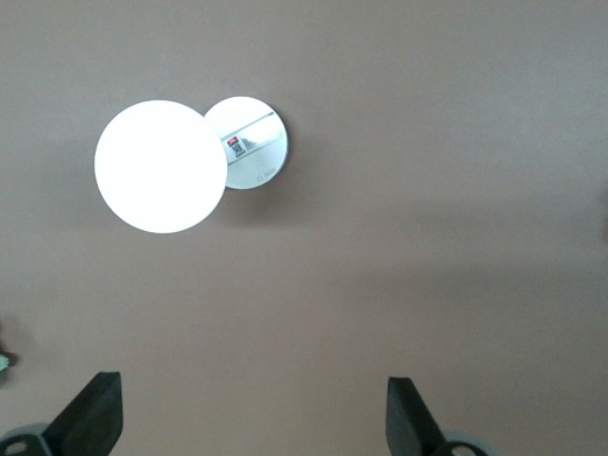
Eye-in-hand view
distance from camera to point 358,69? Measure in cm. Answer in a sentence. Along the camera's viewing axis, point 358,69 is 59.7 cm out.
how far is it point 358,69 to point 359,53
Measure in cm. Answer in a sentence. Between point 358,69 and point 359,53, the distance is 2.1 cm.
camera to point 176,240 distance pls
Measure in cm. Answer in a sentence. Relative to the camera, point 176,240 sits at a depth of 63.4 cm.
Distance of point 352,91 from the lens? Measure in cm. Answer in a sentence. Looking through the camera, point 352,91 is about 60.1 cm away.
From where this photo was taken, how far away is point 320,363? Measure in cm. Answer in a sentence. The distance from the camera to point 320,363 is 66.0 cm.
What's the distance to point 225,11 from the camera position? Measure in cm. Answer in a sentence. The z-distance from the camera to point 225,11 is 58.6 cm.
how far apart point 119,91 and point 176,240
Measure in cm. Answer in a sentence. The vector from point 119,91 to point 176,240 has a length of 21.8 cm.
